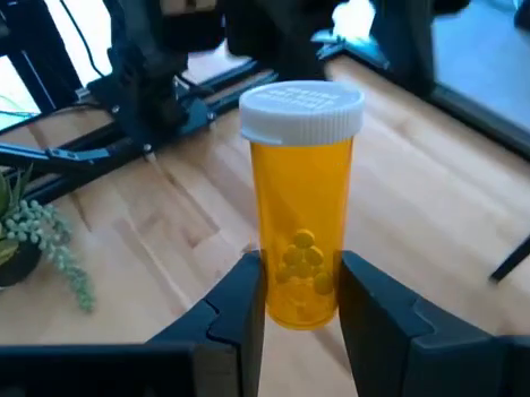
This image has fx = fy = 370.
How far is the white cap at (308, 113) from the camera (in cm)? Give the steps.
Actual span ≈ 2.7 cm
Edge pixels: (240, 113), (361, 113)
Apparent span = 361 − 240 = 121 px
Depth = focal length × actual span / apparent span = 370 × 2.7 / 121 = 8.3 cm
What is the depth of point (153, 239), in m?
0.46
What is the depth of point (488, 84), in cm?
207.4
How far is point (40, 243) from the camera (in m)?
0.40
